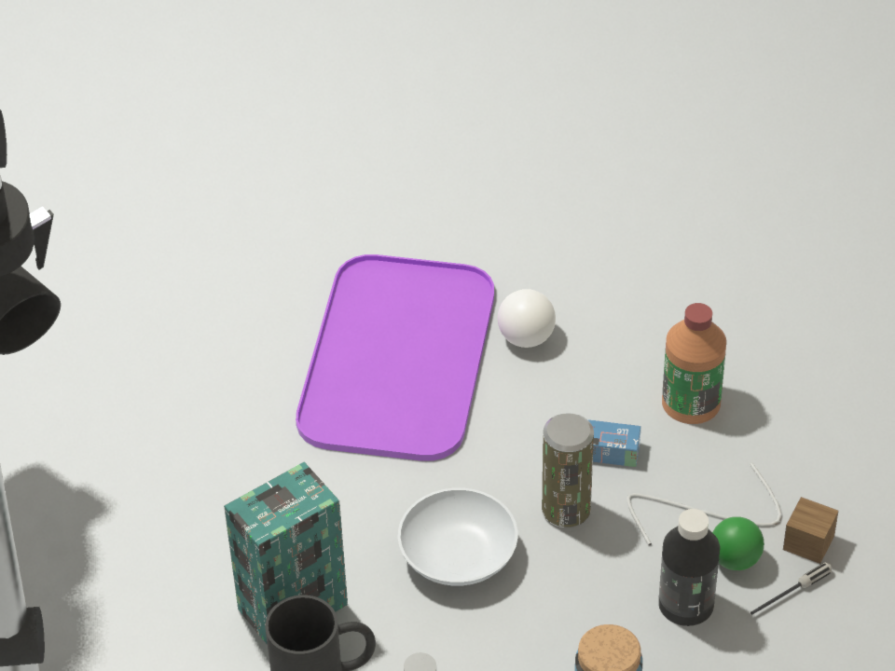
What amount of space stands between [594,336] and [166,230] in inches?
21.37

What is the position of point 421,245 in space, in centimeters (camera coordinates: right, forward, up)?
(-3.1, 288.3, 10.8)

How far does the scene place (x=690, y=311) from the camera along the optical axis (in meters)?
2.599

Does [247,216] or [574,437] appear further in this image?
[247,216]

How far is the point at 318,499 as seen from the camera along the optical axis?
7.846 ft

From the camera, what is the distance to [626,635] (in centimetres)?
234.3

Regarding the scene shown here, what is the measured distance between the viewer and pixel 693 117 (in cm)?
303.1

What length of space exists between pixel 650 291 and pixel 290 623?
66.5 cm

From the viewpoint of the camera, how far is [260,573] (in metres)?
2.389

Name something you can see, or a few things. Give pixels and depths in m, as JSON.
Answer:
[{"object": "ball", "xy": [526, 318], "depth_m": 2.717}, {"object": "bottle", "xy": [689, 570], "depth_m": 2.423}]

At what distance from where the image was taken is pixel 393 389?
2721mm

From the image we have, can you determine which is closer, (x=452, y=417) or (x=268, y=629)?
(x=268, y=629)

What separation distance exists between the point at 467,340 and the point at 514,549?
0.334m

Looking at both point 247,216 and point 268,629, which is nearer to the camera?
point 268,629

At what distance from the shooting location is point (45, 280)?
2855 mm

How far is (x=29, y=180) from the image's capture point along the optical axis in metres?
2.974

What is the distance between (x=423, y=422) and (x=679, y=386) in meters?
0.288

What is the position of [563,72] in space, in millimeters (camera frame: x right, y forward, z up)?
(150, 3096, 340)
